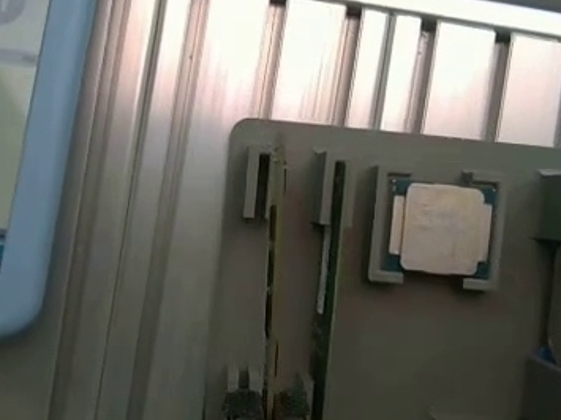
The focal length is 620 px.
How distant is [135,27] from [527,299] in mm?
244

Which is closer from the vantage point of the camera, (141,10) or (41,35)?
(41,35)

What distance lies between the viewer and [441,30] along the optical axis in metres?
0.329

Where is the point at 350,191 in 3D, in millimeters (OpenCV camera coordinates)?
(32, -9, 296)

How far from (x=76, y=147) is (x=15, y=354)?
11.0 centimetres

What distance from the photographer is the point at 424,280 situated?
32.2 centimetres

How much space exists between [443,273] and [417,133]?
0.241ft

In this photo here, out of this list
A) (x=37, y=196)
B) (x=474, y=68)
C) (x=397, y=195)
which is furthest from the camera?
(x=474, y=68)

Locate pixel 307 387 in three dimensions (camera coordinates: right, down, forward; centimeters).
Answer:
(1.3, 8.6, 30.4)

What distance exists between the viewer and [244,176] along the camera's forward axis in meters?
0.315

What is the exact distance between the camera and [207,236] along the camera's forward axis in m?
0.317

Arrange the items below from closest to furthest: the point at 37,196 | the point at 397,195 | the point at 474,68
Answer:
the point at 37,196, the point at 397,195, the point at 474,68

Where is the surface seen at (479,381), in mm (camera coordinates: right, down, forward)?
(101, 88, 327)

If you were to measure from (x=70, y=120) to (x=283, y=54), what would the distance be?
11.4cm

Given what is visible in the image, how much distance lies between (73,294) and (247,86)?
13.9cm

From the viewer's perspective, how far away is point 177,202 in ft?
1.035

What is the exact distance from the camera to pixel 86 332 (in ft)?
1.023

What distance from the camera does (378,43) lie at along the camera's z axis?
32.6 centimetres

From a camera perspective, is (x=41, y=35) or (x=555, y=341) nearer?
(x=41, y=35)

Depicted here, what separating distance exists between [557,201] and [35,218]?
0.815ft

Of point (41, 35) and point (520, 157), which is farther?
point (520, 157)

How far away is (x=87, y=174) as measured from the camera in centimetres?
31.3

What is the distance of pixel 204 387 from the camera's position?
31.8cm
